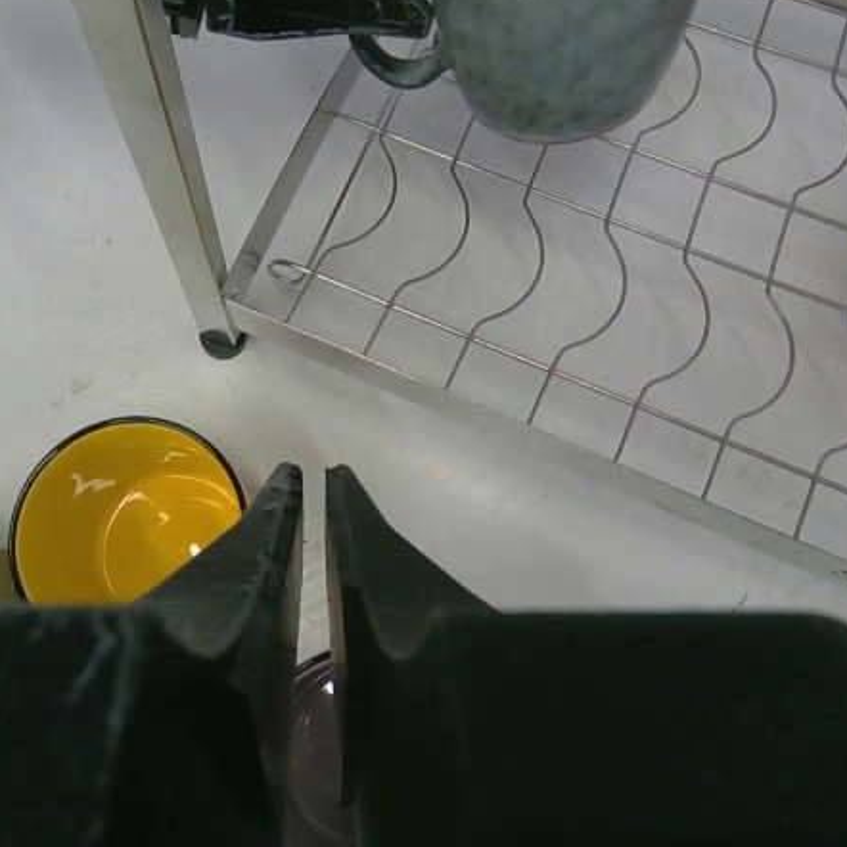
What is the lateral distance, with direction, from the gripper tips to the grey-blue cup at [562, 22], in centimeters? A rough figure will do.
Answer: Something like 8 cm right.
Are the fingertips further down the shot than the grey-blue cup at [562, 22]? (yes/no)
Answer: Yes.
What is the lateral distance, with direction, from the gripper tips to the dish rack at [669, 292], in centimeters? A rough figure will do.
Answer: Something like 18 cm right.
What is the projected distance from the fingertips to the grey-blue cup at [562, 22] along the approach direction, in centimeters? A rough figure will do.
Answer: Approximately 17 cm.
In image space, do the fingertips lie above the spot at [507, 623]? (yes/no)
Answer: Yes.
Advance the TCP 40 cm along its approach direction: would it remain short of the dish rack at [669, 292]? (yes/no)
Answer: No
